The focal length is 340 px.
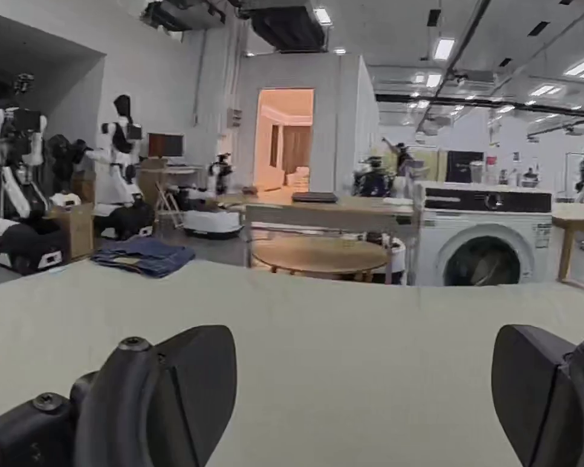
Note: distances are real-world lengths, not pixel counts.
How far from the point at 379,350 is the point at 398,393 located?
140 millimetres

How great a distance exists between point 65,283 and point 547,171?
862.9 centimetres

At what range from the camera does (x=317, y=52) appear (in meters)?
6.036

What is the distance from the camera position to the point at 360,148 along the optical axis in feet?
22.114

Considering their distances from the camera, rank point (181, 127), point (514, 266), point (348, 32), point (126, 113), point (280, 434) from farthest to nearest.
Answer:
1. point (348, 32)
2. point (181, 127)
3. point (126, 113)
4. point (514, 266)
5. point (280, 434)

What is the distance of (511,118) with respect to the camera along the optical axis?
6.791 metres

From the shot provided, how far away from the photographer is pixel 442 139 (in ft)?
24.729

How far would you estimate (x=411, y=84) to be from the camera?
8.156 metres

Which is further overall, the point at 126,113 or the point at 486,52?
the point at 486,52

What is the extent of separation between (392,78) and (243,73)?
4.248 meters

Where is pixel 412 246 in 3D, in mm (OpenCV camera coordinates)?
(545, 68, 1519)

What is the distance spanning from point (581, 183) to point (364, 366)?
6878mm

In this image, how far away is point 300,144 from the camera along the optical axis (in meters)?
7.241

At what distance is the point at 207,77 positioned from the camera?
5904 mm

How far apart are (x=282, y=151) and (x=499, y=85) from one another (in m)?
5.707

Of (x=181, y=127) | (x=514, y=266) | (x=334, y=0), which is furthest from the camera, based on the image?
(x=334, y=0)

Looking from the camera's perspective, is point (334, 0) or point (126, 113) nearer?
point (126, 113)

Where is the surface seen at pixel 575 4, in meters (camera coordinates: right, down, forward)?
(6.542, -5.234, 4.834)

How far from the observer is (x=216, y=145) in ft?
19.942

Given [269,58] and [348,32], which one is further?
[348,32]

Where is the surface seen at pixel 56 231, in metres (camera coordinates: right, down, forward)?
(-1.946, 0.064, 2.473)

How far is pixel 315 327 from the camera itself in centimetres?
71.9

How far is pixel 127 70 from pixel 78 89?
0.828 metres
